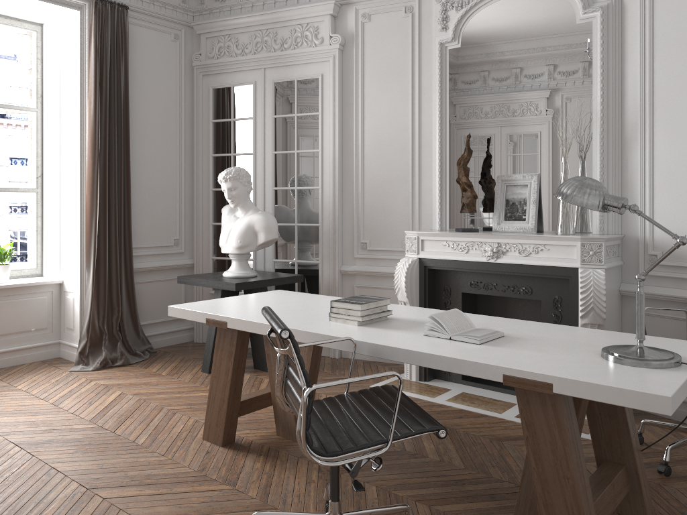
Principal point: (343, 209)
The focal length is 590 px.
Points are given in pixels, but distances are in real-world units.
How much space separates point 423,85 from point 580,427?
323 cm

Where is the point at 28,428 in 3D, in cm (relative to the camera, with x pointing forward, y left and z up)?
(354, 188, -131)

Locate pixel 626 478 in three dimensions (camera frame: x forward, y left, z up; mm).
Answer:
(2510, -1200, -1139)

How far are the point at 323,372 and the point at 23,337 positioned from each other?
258 centimetres

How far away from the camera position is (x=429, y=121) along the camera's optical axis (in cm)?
495

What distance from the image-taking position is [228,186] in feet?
15.9

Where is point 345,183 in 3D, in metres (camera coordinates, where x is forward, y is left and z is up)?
(5.26, -0.02, 0.23)

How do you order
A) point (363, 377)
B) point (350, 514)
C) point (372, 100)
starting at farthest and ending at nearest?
point (372, 100) → point (350, 514) → point (363, 377)

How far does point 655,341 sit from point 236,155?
13.4ft

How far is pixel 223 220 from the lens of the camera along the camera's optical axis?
509 centimetres

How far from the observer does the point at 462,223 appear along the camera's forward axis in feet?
15.5

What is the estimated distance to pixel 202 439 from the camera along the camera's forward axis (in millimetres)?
3374

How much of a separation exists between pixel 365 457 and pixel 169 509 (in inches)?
45.5

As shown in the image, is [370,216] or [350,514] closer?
[350,514]

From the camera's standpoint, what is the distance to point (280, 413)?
3.42m

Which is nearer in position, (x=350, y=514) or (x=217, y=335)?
(x=350, y=514)

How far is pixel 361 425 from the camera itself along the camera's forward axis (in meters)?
2.14

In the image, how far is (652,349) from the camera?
223 cm

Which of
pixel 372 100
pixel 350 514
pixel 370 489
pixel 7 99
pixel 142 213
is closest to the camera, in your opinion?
pixel 350 514

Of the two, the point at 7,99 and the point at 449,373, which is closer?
the point at 449,373

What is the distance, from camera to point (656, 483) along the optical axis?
9.32ft

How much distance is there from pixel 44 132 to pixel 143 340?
2.12 meters

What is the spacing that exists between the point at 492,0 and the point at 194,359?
12.7 ft
